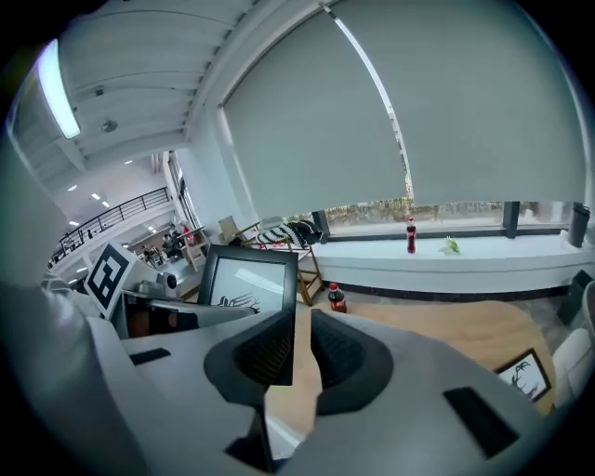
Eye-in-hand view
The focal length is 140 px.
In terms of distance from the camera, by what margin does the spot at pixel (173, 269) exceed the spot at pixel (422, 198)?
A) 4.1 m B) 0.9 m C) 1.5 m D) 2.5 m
D
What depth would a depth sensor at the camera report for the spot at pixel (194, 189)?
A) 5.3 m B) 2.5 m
B
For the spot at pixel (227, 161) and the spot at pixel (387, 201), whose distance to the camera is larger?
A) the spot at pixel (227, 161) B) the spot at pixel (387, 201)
A
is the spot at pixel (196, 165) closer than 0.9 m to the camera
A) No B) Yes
A
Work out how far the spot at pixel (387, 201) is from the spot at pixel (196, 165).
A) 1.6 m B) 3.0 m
B
